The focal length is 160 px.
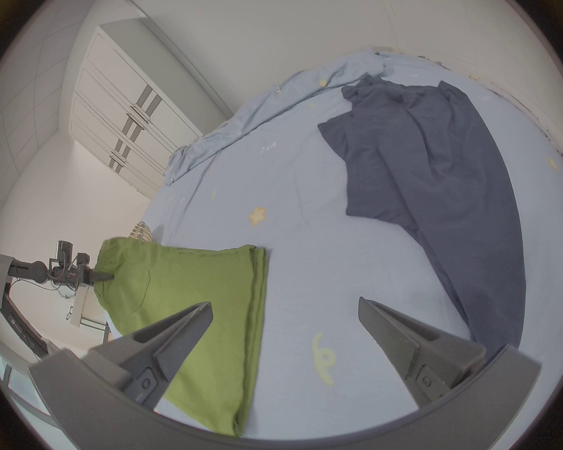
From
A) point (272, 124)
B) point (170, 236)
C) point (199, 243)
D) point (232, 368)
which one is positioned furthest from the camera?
point (272, 124)

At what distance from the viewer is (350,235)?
0.592 feet

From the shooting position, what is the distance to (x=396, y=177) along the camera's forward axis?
0.550 feet

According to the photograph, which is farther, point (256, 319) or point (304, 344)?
point (256, 319)

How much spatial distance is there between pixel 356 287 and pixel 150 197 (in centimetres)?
274.9

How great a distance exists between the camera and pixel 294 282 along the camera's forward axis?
185mm

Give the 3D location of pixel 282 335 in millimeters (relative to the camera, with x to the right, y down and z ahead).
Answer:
(1, 124, 157)

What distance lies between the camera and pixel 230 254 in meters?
0.25

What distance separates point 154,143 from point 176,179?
2.810 ft

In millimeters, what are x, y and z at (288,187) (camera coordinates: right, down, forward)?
(13, -66, 282)

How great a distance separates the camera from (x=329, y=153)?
0.28m

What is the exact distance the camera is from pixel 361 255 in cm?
16.2

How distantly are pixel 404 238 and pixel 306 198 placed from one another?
0.15 metres

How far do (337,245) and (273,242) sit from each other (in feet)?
0.30

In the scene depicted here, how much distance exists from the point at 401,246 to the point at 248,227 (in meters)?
0.23

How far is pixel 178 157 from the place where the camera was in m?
1.00

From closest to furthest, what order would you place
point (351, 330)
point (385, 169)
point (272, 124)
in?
1. point (351, 330)
2. point (385, 169)
3. point (272, 124)

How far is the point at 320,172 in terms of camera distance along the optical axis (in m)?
0.26

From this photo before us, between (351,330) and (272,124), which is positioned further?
(272,124)

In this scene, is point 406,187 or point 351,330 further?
point 406,187

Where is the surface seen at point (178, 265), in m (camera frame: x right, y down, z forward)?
(-0.226, 0.088, 0.306)

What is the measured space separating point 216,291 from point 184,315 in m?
0.18

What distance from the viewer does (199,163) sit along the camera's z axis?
2.439ft
